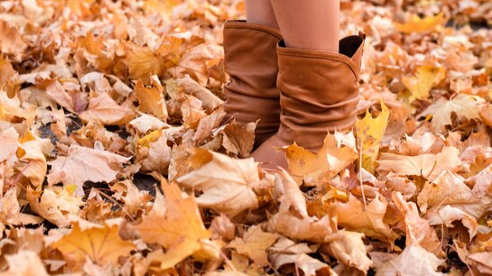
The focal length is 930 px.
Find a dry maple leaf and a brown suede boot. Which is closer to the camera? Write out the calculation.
Dry maple leaf: pixel (176, 228), depth ≈ 127.0 cm
Brown suede boot: pixel (313, 96), depth ≈ 148.6 cm
Compare the depths: 127.0 < 148.6
Answer: dry maple leaf
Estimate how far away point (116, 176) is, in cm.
154.5
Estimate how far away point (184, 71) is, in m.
1.932
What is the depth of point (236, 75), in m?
1.634
